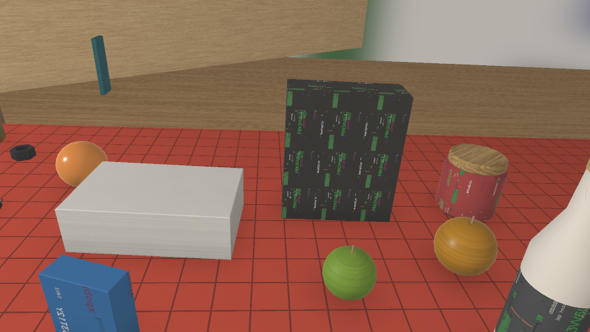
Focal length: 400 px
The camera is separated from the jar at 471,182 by 56.7 cm.
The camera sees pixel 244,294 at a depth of 44.7 cm.
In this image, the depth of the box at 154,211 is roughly 47.0 cm.
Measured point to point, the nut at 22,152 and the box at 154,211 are 38.6 cm apart.
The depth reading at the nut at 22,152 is 69.1 cm.
